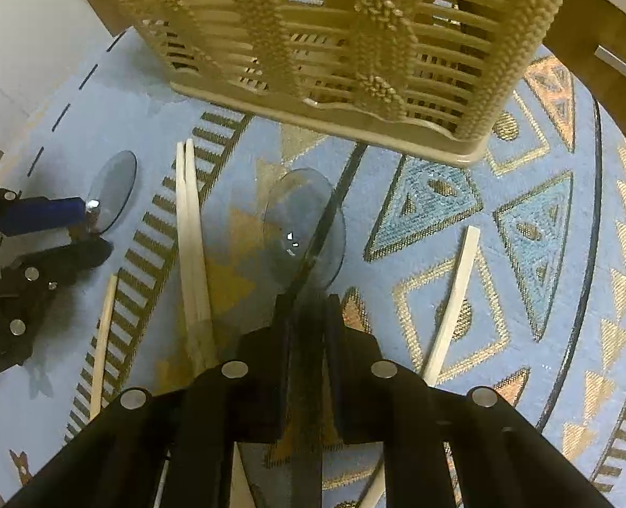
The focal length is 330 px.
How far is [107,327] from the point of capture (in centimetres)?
14.4

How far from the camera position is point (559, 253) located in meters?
0.124

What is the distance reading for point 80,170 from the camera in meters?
0.171

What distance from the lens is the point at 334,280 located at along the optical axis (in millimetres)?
136

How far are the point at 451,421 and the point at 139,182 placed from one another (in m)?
0.179

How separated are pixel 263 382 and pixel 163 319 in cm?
8.6

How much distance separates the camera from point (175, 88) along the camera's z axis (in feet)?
0.551

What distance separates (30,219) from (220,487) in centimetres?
16.3

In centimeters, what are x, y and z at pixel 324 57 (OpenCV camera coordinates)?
(0.5, -7.1, 10.3)

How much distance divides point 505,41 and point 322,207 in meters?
0.100

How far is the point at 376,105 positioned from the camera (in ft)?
0.396

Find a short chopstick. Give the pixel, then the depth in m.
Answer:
[103,339], 0.143 m

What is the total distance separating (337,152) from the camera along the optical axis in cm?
14.8

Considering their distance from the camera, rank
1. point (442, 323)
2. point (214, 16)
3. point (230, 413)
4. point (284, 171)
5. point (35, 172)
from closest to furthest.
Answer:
point (230, 413) < point (214, 16) < point (442, 323) < point (284, 171) < point (35, 172)

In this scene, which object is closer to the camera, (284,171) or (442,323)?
(442,323)

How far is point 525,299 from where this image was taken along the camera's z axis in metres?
0.123

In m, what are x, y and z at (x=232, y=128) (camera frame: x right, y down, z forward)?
(-0.042, -0.065, 0.159)

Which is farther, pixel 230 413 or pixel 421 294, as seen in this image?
pixel 421 294
